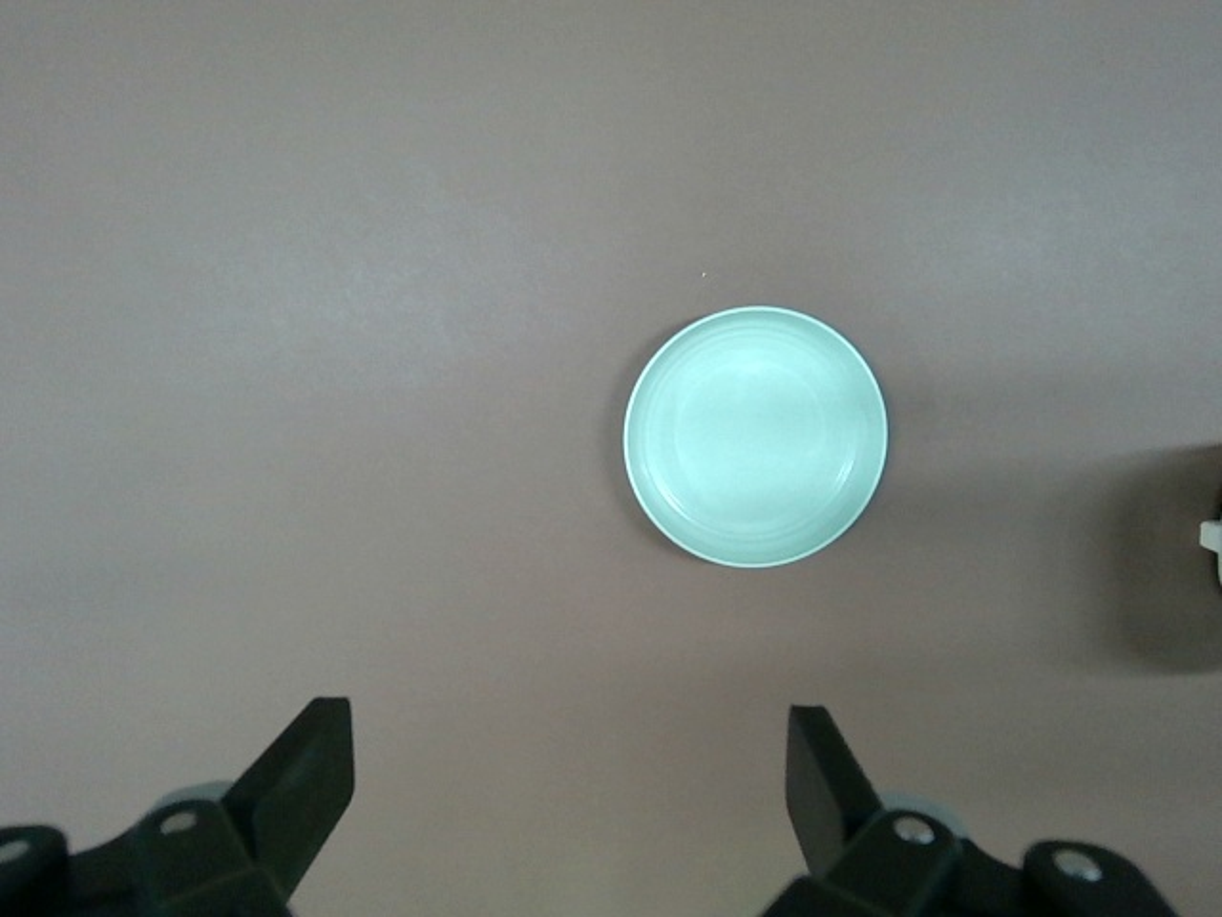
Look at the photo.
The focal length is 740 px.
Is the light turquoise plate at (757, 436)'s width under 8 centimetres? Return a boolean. False
